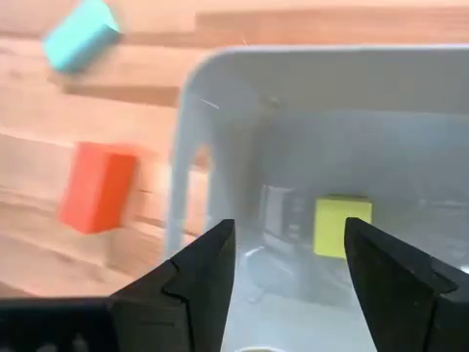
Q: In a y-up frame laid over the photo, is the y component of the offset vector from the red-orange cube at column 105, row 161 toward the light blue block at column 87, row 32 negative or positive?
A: positive
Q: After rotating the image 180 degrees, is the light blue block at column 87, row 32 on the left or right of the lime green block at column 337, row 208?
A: right
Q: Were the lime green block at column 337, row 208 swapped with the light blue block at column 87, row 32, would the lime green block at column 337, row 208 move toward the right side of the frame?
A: no
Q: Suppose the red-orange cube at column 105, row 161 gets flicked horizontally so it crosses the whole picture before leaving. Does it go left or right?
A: right
